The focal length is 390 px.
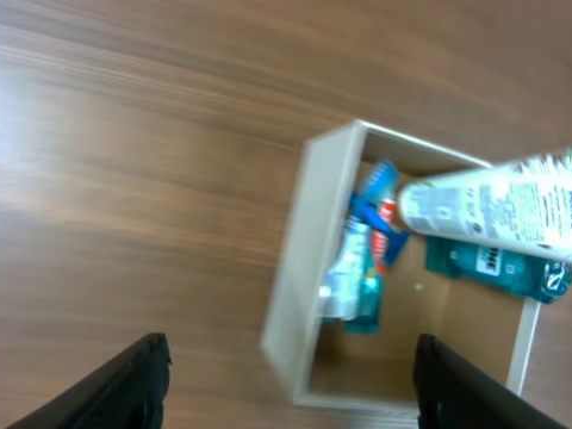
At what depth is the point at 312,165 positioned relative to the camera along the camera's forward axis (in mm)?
316

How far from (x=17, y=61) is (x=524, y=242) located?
14.73 inches

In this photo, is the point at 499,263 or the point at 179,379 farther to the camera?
the point at 179,379

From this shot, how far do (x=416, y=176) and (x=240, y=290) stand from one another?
199 millimetres

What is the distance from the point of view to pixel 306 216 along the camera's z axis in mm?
304

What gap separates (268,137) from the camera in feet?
1.115

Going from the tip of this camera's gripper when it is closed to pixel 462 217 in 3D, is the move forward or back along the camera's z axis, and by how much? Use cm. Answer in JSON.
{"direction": "forward", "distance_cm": 17.8}

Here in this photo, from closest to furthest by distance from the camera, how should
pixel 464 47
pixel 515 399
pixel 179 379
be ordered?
pixel 515 399 < pixel 179 379 < pixel 464 47

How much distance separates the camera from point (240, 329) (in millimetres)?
337

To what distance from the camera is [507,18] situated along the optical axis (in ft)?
1.334

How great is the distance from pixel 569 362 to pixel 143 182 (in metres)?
0.511

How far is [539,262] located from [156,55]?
0.325 m

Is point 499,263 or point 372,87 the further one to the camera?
point 372,87

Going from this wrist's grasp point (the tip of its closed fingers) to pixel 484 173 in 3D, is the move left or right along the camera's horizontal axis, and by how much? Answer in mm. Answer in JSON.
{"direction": "right", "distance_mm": 134}

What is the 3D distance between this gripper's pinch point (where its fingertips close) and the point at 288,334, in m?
0.194

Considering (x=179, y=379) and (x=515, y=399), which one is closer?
(x=515, y=399)

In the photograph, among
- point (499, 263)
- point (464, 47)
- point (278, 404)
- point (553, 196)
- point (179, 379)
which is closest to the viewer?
point (553, 196)

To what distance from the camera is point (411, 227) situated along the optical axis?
0.342 metres

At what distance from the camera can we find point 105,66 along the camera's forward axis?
303 mm

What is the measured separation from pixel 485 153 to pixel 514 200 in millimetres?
191

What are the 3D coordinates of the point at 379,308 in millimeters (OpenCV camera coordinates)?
(88, 88, 361)

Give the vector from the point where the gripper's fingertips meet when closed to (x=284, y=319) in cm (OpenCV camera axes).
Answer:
(-0.2, 4.8, 20.5)

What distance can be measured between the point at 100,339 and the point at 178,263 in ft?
0.272

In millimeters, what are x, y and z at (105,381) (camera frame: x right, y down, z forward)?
(-32, 30, 68)

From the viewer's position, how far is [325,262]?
24.6 cm

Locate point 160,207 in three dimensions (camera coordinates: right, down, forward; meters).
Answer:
(-0.102, -0.005, 0.317)

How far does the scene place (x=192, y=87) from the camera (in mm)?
321
